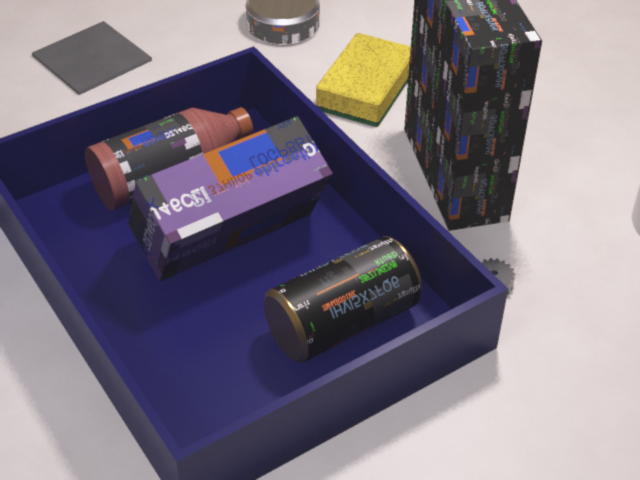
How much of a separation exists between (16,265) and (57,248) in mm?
40

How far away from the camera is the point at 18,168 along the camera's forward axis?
3.345ft

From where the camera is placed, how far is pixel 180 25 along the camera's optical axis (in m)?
1.260

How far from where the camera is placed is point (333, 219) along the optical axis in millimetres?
1025

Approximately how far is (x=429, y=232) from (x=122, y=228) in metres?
0.294

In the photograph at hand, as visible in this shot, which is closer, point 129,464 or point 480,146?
point 129,464

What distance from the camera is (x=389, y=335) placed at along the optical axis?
92.4 centimetres

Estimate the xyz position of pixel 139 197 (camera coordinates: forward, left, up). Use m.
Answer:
(0.914, 0.153, 0.036)

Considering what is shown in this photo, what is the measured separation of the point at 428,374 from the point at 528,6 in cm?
59.1

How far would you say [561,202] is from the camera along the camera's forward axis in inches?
41.28

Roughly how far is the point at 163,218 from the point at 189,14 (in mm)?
453

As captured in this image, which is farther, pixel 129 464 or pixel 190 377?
pixel 190 377

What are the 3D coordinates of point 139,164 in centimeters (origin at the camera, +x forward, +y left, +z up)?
(100.0, 16.7, 7.0)

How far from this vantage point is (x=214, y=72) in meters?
1.084

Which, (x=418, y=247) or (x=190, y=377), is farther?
(x=418, y=247)

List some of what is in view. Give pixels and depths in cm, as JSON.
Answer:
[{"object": "can", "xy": [342, 298], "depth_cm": 87.4}, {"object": "box", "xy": [470, 104], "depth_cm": 91.4}]

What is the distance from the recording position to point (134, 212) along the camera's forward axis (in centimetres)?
94.7

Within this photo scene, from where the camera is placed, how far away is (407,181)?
1.069 metres
